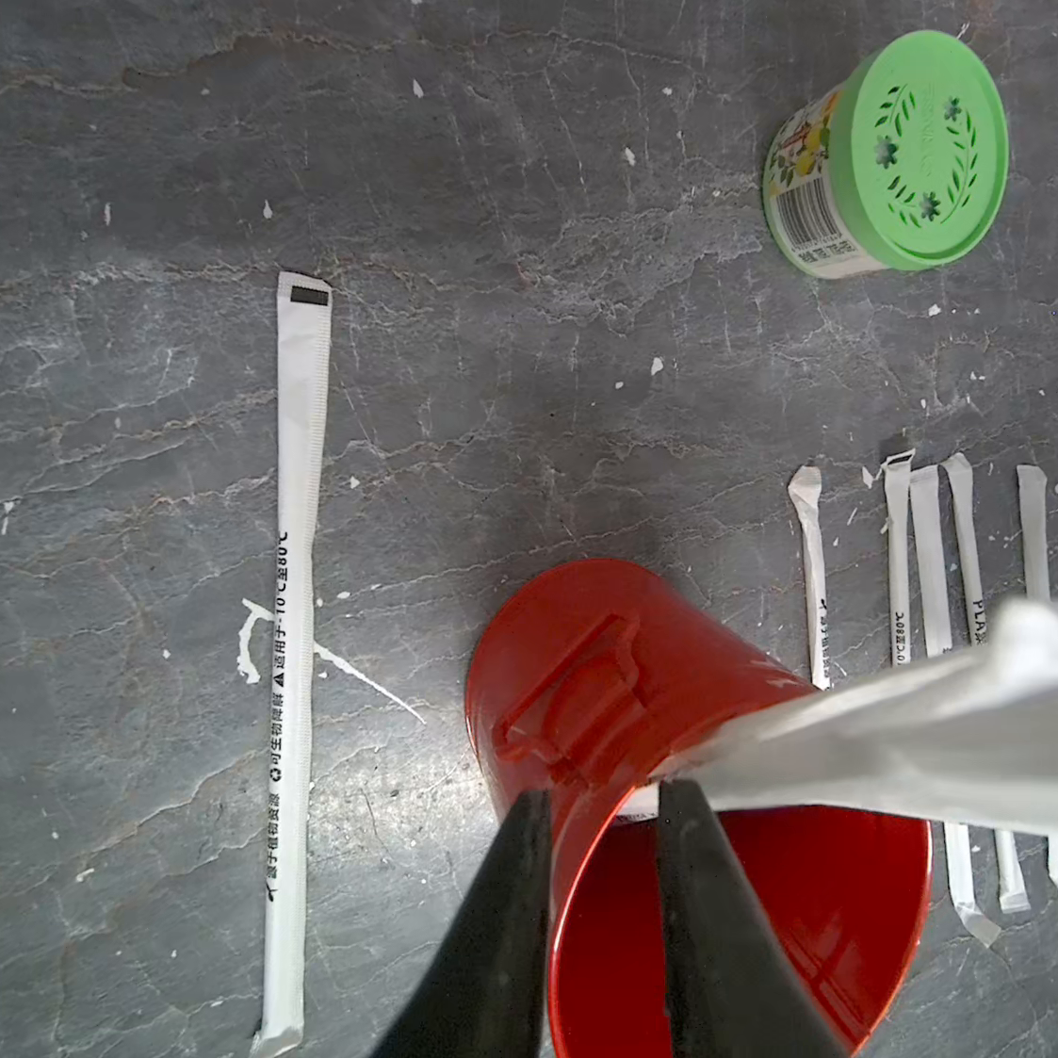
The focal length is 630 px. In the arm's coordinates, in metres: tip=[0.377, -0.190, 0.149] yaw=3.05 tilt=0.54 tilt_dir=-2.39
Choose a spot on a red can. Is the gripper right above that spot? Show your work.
Red can: at (605, 681)
Spot straight below the gripper: (463, 601)
Error right in the picture ≈ 0.019 m
Error up in the picture ≈ 0.001 m
Picture right, in the arm's axes = (cos(yaw), sin(yaw)) = (cos(3.05), sin(3.05)) = (-0.996, 0.091)
Picture up, in the arm's axes = (-sin(yaw), cos(yaw)) = (-0.091, -0.996)
Move = error right × picture right + error up × picture up = 0.019 × (-0.996, 0.091) + 0.001 × (-0.091, -0.996) = (-0.019, 0.001) m
New position = tip + move = (0.377, -0.190) + (-0.019, 0.001) = (0.358, -0.189) m
Distance to move = √((-0.019)² + 0.001²) = 0.019 m
Lined up (within 0.02 m)? 0.019 < 0.02, so yes
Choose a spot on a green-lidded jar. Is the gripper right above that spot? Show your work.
Green-lidded jar: at (882, 187)
Spot straight below the gripper: (463, 601)
Error right in the picture ≈ 0.126 m
Error up in the picture ≈ 0.126 m
Picture right, in the arm's axes = (cos(yaw), sin(yaw)) = (cos(3.05), sin(3.05)) = (-0.996, 0.091)
Picture up, in the arm's axes = (-sin(yaw), cos(yaw)) = (-0.091, -0.996)
Move = error right × picture right + error up × picture up = 0.126 × (-0.996, 0.091) + 0.126 × (-0.091, -0.996) = (-0.137, -0.114) m
New position = tip + move = (0.377, -0.190) + (-0.137, -0.114) = (0.240, -0.304) m
Distance to move = √((-0.137)² + (-0.114)²) = 0.178 m
Lined up (within 0.02 m)? 0.178 ≥ 0.02, so no
